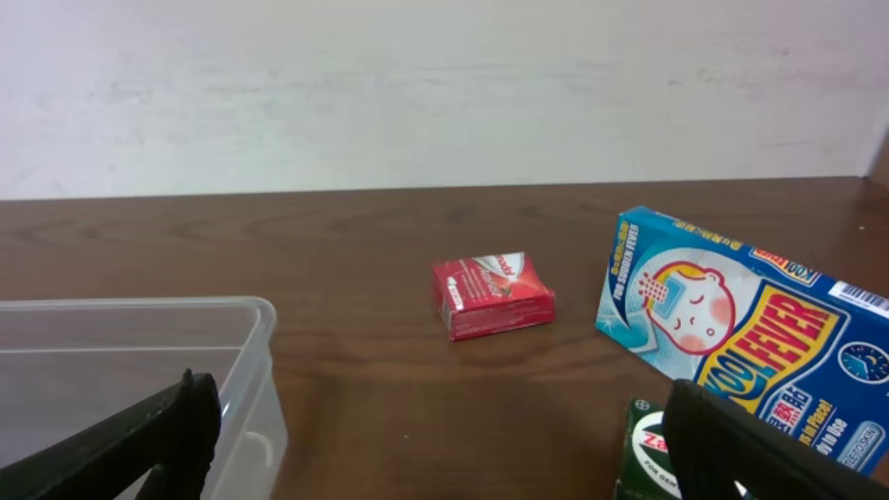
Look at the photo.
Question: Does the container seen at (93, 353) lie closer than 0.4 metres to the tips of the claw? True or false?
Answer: True

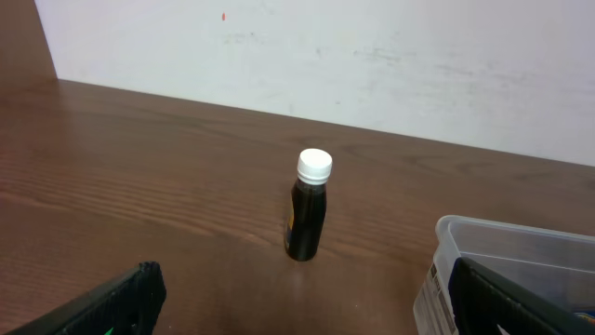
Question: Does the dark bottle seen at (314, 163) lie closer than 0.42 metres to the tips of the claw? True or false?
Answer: True

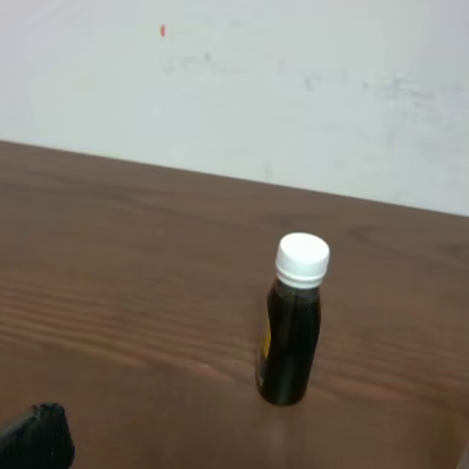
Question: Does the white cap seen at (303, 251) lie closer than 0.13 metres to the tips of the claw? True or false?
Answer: False

